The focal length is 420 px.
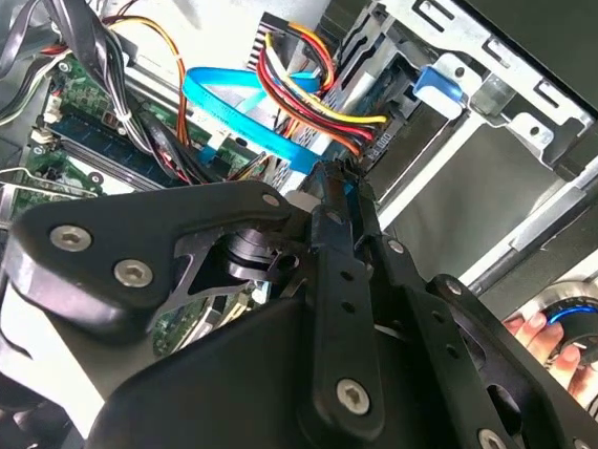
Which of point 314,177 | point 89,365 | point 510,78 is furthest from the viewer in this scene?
point 314,177

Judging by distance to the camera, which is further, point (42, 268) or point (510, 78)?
point (510, 78)

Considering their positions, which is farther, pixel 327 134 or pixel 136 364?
pixel 327 134

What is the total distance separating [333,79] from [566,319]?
324 mm

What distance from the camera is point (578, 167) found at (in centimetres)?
13.7

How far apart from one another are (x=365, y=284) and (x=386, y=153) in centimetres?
7.8

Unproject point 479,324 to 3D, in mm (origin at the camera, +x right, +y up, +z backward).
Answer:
(47, -26, -106)

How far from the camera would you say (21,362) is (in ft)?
0.235

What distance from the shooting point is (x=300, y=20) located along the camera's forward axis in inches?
10.60

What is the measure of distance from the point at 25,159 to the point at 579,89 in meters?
0.363

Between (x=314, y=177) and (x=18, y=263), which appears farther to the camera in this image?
(x=314, y=177)

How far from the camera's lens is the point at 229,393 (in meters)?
0.063

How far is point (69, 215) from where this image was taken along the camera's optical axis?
7.4 centimetres

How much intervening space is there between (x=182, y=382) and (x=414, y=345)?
0.048 m

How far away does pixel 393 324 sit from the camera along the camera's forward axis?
99mm

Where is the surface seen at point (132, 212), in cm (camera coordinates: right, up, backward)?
(-3.3, 0.2, -8.2)

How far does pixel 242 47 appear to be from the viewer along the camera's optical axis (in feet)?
0.922

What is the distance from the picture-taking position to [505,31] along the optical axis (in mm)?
110

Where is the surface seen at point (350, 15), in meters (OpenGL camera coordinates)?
(0.015, 0.059, -0.114)

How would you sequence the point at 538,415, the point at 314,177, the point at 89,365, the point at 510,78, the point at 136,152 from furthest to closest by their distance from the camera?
the point at 136,152 > the point at 314,177 > the point at 510,78 > the point at 538,415 > the point at 89,365

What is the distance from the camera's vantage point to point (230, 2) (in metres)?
0.265

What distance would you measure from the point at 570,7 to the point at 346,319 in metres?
0.102

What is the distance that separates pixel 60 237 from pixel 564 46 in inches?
5.18
